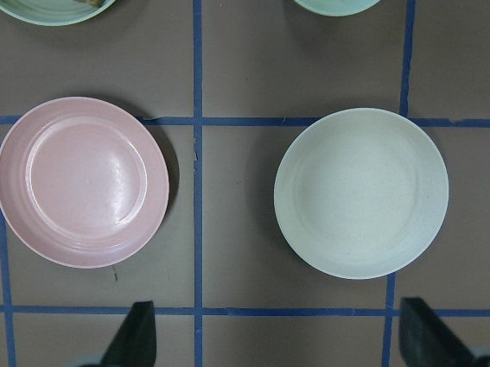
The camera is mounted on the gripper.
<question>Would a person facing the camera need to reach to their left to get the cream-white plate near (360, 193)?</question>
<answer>Yes</answer>
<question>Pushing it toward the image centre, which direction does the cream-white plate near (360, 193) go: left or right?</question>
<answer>Left</answer>
